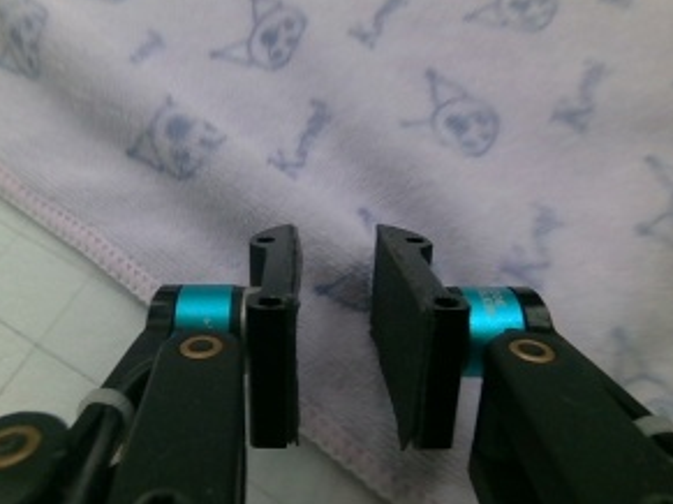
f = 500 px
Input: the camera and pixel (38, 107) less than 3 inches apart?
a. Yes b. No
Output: b.
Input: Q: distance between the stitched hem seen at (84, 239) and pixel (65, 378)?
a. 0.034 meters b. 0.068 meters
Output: a.
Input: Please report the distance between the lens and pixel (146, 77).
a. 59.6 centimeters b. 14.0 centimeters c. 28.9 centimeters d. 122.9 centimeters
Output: b.
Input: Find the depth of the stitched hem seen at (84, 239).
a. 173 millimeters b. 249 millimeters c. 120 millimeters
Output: c.
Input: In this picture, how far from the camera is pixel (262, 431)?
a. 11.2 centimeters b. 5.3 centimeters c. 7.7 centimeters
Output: c.
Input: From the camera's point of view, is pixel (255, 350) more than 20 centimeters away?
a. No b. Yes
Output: a.
